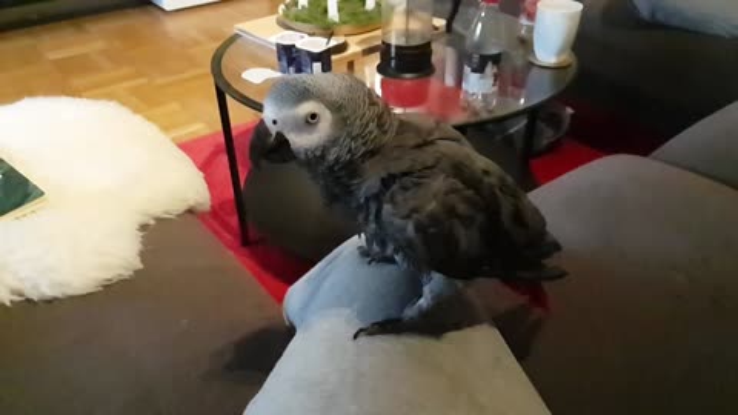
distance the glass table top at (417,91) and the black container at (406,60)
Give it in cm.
approximately 6.3 centimetres
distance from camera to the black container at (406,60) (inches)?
approximately 84.8 inches
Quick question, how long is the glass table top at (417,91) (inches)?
approximately 26.6 inches
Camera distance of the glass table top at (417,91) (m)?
approximately 2.143 metres
